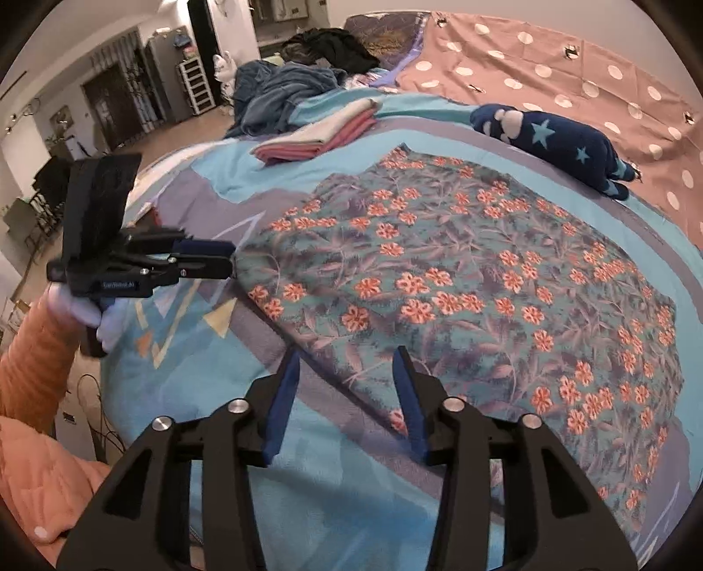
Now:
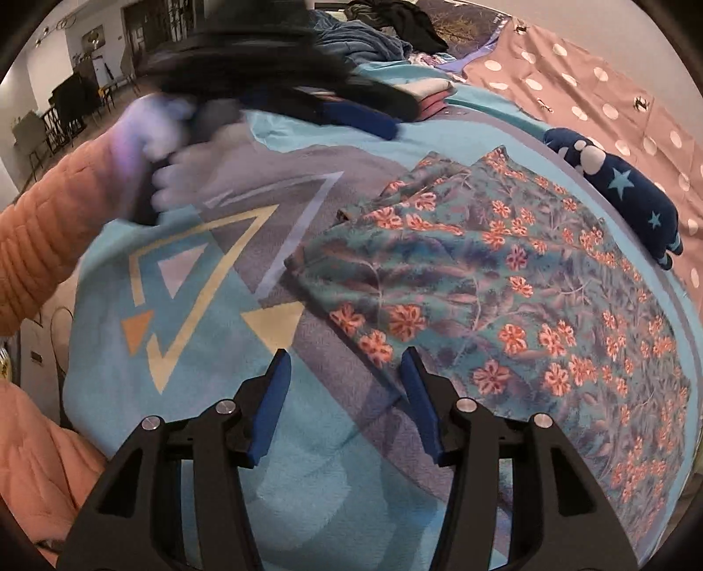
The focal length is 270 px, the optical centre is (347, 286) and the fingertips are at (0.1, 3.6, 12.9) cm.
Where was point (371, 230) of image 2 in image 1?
[268, 234]
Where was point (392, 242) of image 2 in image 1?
[281, 239]
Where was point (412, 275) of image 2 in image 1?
[295, 257]
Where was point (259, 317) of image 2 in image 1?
[212, 315]
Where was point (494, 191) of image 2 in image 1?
[378, 184]
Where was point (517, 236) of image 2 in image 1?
[392, 213]
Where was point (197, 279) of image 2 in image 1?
[177, 303]
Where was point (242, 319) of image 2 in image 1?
[203, 318]
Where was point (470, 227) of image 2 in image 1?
[348, 214]
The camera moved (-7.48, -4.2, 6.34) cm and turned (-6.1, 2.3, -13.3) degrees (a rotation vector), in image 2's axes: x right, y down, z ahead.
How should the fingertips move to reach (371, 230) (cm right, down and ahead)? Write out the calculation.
Same point in image 1: (268, 234)
Lens distortion: small
Corrected for the turn = (268, 234) rotated by (6.1, -2.3, 13.3) degrees = (272, 184)
Parallax in x = 272 - 371 = -99 px
Pixels from centre = 272 - 347 = -75 px
Depth = (focal length * move right - pixels from centre * move ahead) / parallax = (270 * (-7.48) - (-75) * 6.34) / (-99) = (-2019.6 - (-475.5)) / (-99) = -1544.1 / (-99) = 15.6 cm
Right of the camera = (x - centre x) * depth / focal length = (371 - 347) * 15.6 / 270 = 1.4 cm
Down from the camera = (y - centre y) * depth / focal length = (230 - 286) * 15.6 / 270 = -3.2 cm
From the fingertips = (right, down, depth) - fingertips = (1.4, -3.2, 15.6) - (0.1, 3.6, 12.9) = (1.3, -6.8, 2.7) cm
Between the fingers? no
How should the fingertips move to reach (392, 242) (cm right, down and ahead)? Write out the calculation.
Same point in image 1: (281, 239)
Lens distortion: small
Corrected for the turn = (281, 239) rotated by (6.1, -2.3, 13.3) degrees = (284, 192)
Parallax in x = 284 - 392 = -108 px
Pixels from centre = 284 - 347 = -63 px
Depth = (focal length * move right - pixels from centre * move ahead) / parallax = (270 * (-7.48) - (-63) * 6.34) / (-108) = (-2019.6 - (-399.42)) / (-108) = -1620.18 / (-108) = 15.0 cm
Right of the camera = (x - centre x) * depth / focal length = (392 - 347) * 15.0 / 270 = 2.5 cm
Down from the camera = (y - centre y) * depth / focal length = (242 - 286) * 15.0 / 270 = -2.4 cm
From the fingertips = (right, down, depth) - fingertips = (2.5, -2.4, 15.0) - (0.1, 3.6, 12.9) = (2.4, -6.0, 2.1) cm
Between the fingers? no
